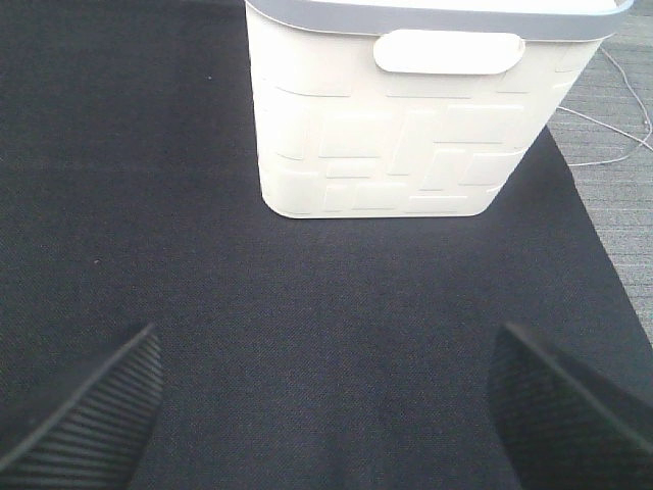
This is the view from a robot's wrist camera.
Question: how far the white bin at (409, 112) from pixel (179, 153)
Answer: Around 22.5 centimetres.

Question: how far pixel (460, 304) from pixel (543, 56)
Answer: Around 18.9 centimetres.

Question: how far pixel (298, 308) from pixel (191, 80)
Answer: Around 28.4 centimetres.

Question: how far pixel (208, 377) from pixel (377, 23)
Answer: Around 24.6 centimetres.

